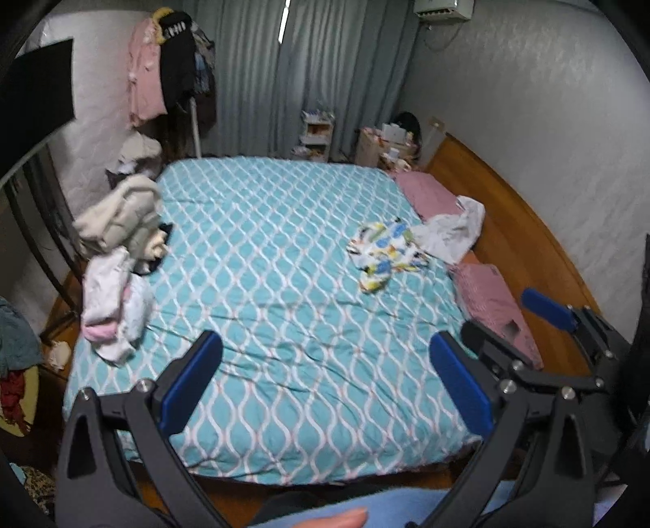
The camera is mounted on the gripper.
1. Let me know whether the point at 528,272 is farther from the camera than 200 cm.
No
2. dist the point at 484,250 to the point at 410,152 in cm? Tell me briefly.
~115.8 cm
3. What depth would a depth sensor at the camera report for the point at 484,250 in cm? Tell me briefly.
Looks like 117.6 cm.
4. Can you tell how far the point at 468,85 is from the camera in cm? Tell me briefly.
The depth is 117.3 cm.
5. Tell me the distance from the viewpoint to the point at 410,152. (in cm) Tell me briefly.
I'd say 189.5 cm.
